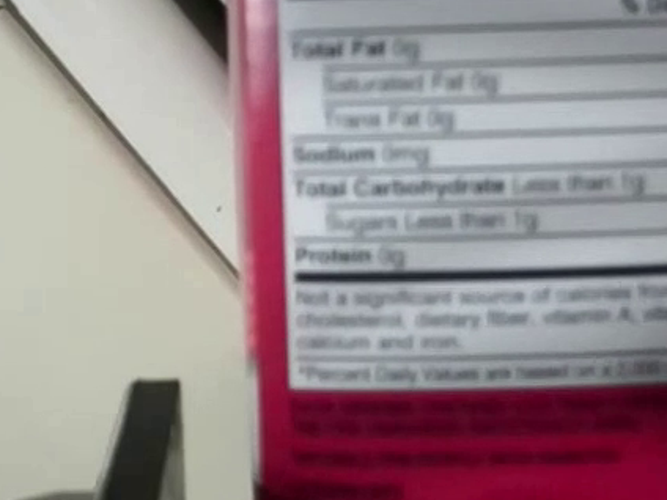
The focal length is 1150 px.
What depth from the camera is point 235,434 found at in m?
0.28

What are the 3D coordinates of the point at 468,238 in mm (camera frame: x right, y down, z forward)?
(15, -1, 134)

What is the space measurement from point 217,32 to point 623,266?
0.17 m

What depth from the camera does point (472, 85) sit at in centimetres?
13.1

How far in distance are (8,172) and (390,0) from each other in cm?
16.6

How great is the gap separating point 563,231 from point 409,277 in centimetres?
1.8

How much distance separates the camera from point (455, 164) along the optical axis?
133 millimetres

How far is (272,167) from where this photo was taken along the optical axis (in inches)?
5.28

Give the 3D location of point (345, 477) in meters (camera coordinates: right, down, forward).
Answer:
(0.001, 0.028, 0.141)

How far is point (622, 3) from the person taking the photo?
0.13 meters

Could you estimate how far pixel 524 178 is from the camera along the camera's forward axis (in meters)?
0.13

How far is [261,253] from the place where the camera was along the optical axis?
0.448ft

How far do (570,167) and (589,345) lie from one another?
0.02 meters

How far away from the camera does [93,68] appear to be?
10.86 inches

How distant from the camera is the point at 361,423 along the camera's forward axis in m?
0.14

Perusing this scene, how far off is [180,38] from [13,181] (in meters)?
0.05

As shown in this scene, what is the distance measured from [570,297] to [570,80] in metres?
0.03

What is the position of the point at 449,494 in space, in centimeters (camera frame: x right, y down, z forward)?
(1.4, 3.0, 14.1)
